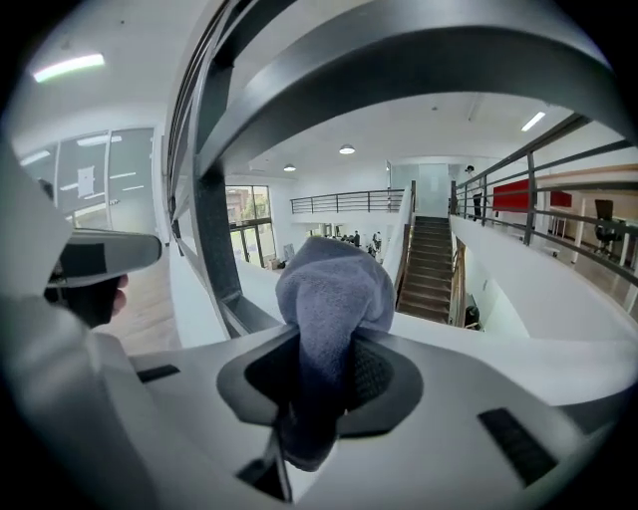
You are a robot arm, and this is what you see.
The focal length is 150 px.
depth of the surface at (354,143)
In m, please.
5.43
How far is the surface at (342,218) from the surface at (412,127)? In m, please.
4.72
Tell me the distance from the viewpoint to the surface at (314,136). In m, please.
5.37
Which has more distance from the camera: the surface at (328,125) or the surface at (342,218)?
surface at (342,218)
